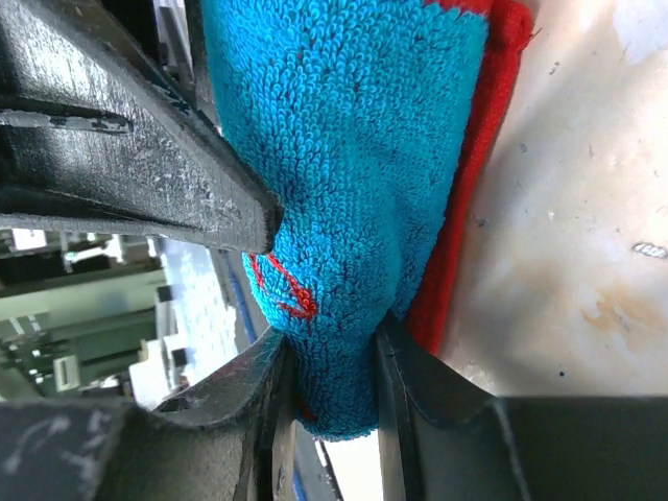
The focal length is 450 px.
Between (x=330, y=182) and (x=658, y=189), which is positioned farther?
(x=330, y=182)

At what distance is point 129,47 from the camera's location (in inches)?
3.40

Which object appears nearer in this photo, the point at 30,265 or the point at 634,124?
the point at 634,124

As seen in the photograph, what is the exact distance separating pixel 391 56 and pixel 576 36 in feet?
0.12

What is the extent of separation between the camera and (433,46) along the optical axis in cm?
8.9

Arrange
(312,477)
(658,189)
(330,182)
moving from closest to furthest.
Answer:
(658,189)
(330,182)
(312,477)

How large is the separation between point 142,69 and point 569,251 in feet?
0.30

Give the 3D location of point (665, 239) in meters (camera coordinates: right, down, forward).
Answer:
(0.059, -0.002, 0.076)

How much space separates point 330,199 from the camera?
99 mm

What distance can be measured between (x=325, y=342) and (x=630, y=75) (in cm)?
8.6

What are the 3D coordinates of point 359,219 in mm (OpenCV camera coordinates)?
(6, -7, 101)

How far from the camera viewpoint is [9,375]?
4627mm

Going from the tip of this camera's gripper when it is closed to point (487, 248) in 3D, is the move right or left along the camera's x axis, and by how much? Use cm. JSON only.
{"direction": "right", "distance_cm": 3.7}

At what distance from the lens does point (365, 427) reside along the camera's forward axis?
0.427ft

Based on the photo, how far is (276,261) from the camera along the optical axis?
0.356 feet

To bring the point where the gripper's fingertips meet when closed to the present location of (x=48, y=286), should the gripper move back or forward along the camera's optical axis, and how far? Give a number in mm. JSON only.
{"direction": "forward", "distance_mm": 4003}

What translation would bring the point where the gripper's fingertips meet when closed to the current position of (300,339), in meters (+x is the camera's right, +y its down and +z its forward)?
(-0.011, 0.001, -0.033)

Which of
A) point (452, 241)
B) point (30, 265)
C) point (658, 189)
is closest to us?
point (658, 189)

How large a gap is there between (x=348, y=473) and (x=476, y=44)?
21.5 centimetres

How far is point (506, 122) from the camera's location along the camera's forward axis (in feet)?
0.34

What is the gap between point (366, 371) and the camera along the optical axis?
4.87 inches

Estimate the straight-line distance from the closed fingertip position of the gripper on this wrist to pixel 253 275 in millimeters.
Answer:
41

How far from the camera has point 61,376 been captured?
4.77 meters

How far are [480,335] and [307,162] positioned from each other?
0.07 meters

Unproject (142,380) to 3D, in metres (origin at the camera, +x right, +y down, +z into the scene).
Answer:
(-0.410, 0.279, 0.980)

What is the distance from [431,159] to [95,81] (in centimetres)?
7.0

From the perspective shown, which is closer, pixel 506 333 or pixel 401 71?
pixel 401 71
